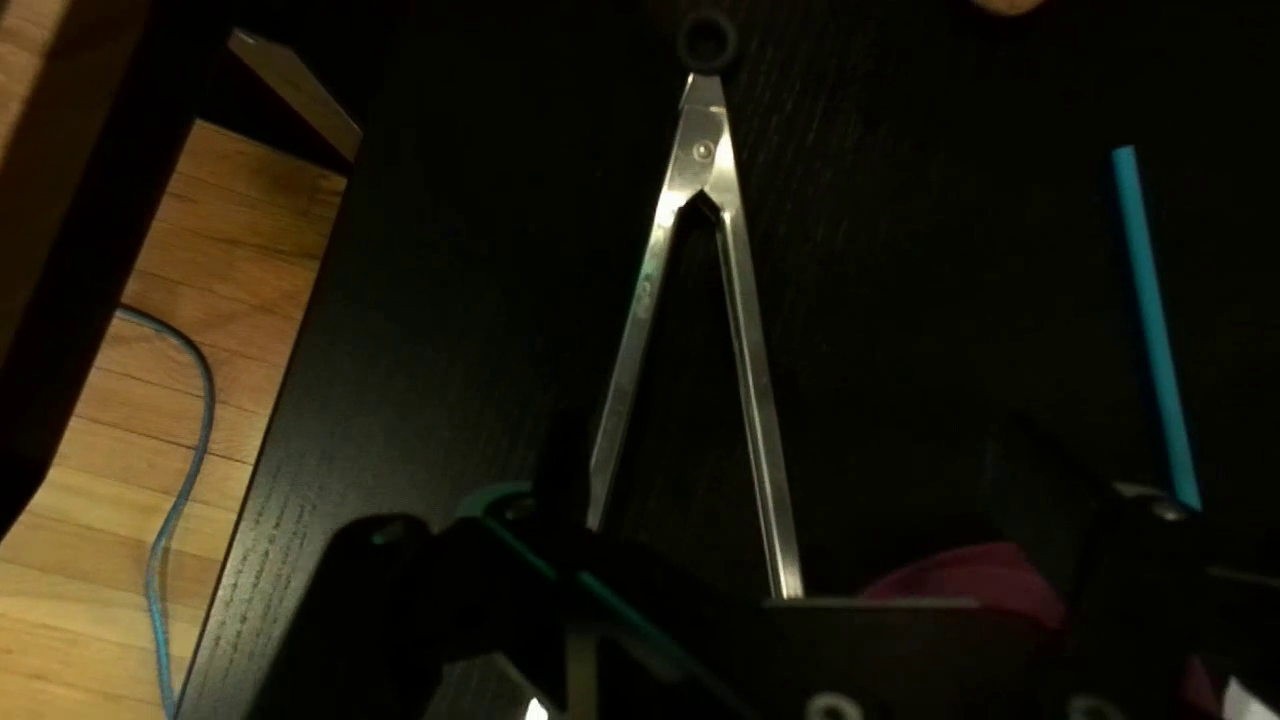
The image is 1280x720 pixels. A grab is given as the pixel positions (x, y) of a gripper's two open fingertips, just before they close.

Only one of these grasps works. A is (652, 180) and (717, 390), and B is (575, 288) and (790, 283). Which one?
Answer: B

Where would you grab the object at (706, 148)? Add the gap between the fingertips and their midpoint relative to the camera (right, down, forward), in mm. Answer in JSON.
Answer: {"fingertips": [[571, 358], [783, 335]], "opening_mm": 73, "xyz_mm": [11, -5, 247]}

